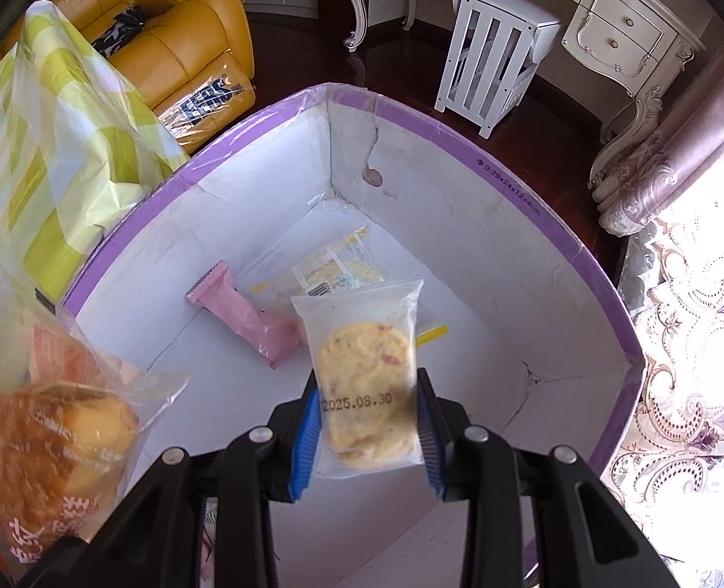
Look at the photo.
What is the true 3D distance from point <548, 395> to point <203, 237>? Report lengths in centimeters. Answer in JSON. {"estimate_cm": 26.0}
Out of point <316, 405> and point <203, 237>, which is closer in? Answer in JSON. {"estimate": "point <316, 405>"}
Can you tell how far point <205, 127> is from the camera? Report lengths in centimeters. Answer in JSON. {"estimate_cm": 72.8}
Please report the distance between the lens and point <369, 59>. Report lengths in centimeters. Answer in JSON. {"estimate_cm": 104.3}
Say which is more distant from the camera: point <182, 383> or point <415, 374>. Answer in JSON. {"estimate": "point <182, 383>"}
